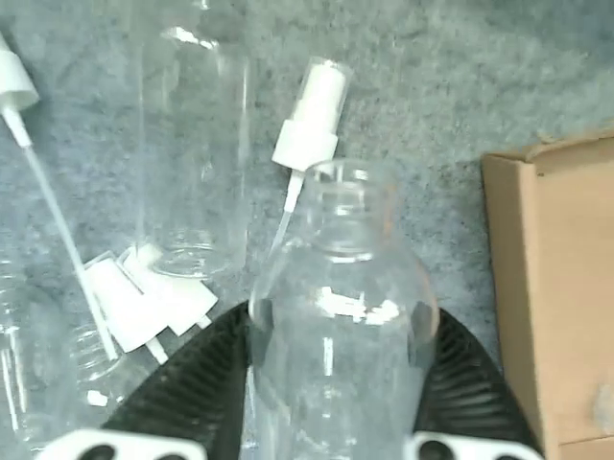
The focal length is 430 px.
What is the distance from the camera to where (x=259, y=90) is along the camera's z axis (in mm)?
177

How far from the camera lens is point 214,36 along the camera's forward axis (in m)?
0.172

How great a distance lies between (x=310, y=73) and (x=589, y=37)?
110 mm

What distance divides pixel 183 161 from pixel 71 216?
57 millimetres

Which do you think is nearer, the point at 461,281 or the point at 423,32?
the point at 423,32

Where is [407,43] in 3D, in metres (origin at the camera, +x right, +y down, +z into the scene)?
(0.035, -0.074, 0.171)

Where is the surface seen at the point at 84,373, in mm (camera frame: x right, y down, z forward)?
(-114, 70, 212)

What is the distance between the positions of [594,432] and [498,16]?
19.8 centimetres

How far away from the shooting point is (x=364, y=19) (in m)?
0.169

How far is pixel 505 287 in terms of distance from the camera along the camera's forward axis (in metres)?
0.180

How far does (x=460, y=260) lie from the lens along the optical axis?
0.636 feet

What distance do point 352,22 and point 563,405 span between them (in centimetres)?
20.0

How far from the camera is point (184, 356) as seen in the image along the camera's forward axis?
0.098 metres

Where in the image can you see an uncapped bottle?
(332, 287)

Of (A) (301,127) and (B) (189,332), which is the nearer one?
(A) (301,127)

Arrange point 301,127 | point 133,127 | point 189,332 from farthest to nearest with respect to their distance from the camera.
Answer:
point 189,332
point 133,127
point 301,127

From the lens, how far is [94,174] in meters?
0.187

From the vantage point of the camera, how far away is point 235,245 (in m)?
0.194
